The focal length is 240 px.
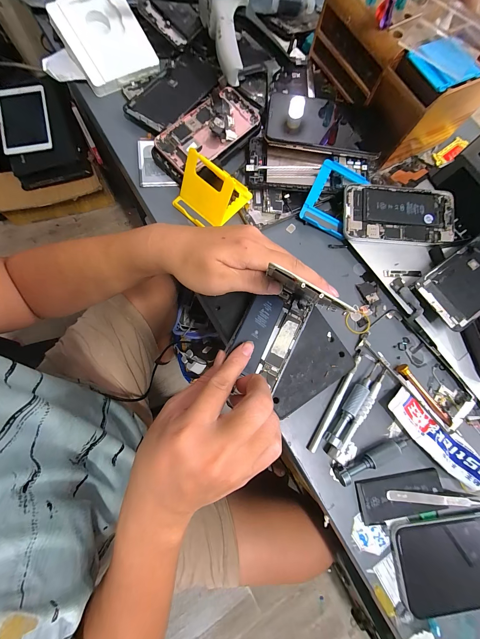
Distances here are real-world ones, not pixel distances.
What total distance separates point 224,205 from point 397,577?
1.435 ft

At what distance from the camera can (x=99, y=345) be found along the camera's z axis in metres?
0.46

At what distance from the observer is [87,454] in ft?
0.96

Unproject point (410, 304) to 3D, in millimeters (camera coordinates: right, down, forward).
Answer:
(211, -19, 300)

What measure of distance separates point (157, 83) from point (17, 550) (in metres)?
0.53

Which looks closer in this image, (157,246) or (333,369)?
(157,246)

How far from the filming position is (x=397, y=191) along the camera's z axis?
12.54 inches

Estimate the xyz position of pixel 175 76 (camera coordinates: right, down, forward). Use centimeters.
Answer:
(-9.3, -35.0, 34.8)

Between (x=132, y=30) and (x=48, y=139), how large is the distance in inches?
30.85

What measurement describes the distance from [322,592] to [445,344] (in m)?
1.08

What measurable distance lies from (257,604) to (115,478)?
0.95m

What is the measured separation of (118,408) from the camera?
403 mm

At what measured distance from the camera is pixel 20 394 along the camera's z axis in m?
0.24

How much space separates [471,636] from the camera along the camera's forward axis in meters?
0.24

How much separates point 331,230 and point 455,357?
21.8cm

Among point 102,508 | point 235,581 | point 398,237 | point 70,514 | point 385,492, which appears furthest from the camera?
point 235,581

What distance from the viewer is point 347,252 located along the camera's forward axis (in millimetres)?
324

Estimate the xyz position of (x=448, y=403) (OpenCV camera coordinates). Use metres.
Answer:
(0.249, 0.101, 0.290)

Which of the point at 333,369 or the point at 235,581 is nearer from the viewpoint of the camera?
the point at 333,369

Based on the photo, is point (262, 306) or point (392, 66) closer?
point (262, 306)

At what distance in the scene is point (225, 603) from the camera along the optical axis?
0.80 metres

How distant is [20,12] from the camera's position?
88.7 cm

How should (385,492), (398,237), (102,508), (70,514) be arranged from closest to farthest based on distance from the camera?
1. (70,514)
2. (385,492)
3. (102,508)
4. (398,237)
